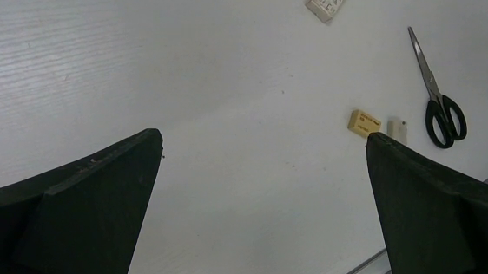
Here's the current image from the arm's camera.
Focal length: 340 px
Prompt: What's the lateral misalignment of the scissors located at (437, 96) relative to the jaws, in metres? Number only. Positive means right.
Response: 0.207

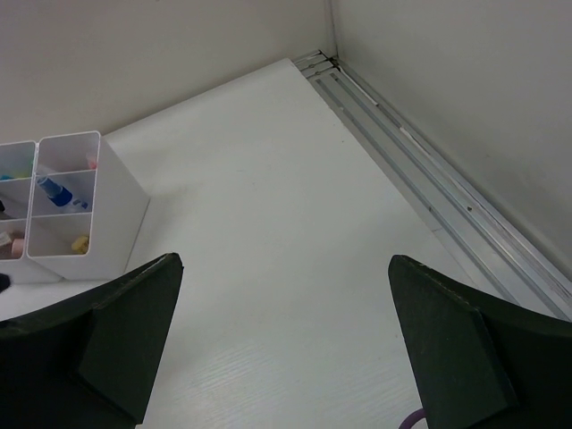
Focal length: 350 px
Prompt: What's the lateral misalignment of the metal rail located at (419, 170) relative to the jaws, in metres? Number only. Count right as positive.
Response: 0.190

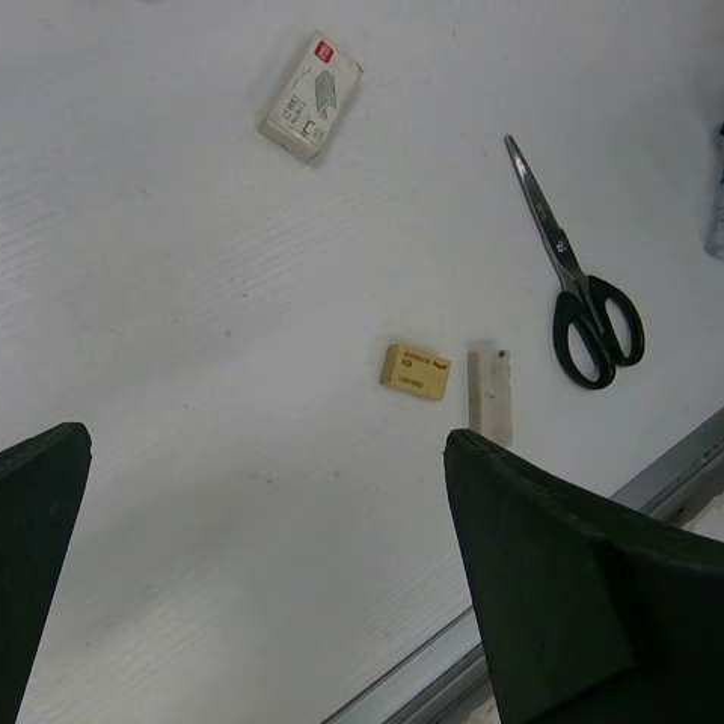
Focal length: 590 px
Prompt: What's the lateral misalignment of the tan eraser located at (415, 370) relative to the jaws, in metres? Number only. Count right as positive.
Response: 0.071

